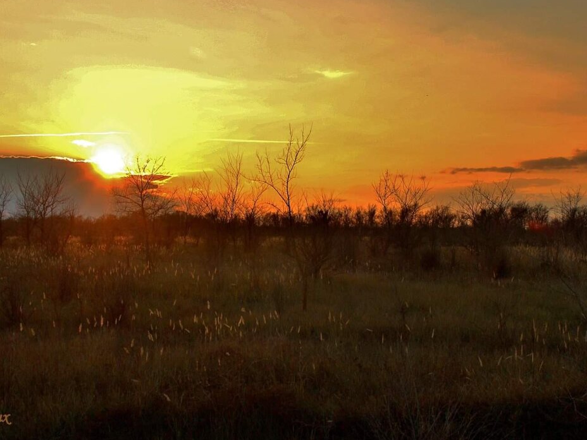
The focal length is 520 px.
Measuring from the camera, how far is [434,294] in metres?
12.5

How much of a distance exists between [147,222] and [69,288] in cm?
862

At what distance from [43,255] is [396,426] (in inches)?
687

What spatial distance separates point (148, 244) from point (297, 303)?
362 inches

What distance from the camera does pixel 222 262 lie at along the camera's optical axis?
18.0m

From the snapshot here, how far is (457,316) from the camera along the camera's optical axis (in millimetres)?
10289

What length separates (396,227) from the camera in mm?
23070

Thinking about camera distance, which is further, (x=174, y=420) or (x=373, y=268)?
(x=373, y=268)

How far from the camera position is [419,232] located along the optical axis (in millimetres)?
23344

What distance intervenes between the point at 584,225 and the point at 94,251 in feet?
70.9

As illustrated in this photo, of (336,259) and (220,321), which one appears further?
(336,259)

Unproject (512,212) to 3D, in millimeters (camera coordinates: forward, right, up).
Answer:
(25294, 10444, 377)

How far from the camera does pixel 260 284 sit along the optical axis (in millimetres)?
13465

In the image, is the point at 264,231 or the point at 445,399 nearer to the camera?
the point at 445,399

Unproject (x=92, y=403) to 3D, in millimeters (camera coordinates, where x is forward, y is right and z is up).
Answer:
(5649, -2234, -2031)

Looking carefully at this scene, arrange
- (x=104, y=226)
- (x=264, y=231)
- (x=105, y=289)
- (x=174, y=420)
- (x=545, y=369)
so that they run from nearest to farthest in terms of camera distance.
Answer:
(x=174, y=420)
(x=545, y=369)
(x=105, y=289)
(x=264, y=231)
(x=104, y=226)

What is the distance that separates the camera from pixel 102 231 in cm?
3973

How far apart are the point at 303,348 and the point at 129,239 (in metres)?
25.2

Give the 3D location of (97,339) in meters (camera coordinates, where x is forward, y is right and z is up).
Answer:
(8.06, -3.10, -1.89)

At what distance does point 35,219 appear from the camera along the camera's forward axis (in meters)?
26.7

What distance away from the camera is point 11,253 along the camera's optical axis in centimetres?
1962

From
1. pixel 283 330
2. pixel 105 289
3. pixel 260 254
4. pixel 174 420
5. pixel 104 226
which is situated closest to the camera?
pixel 174 420

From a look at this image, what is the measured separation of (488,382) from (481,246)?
13.6 metres
